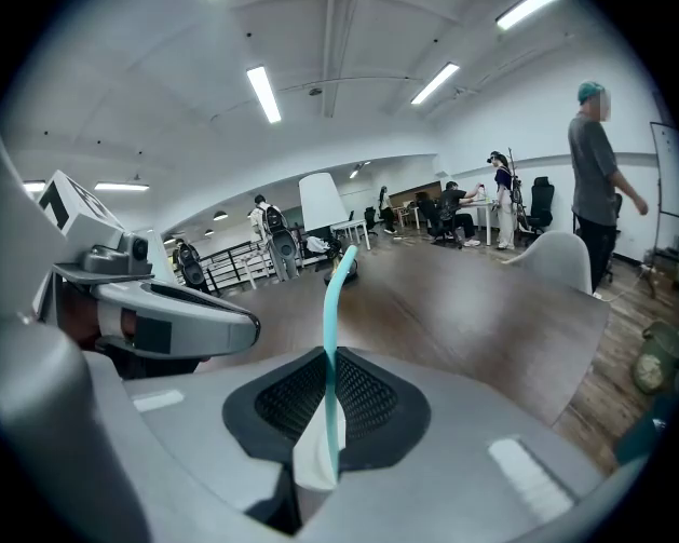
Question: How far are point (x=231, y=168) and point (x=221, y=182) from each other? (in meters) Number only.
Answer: 0.42

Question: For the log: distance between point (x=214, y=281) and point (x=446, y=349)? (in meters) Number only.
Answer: 4.85

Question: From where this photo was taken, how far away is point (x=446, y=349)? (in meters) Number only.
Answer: 0.22

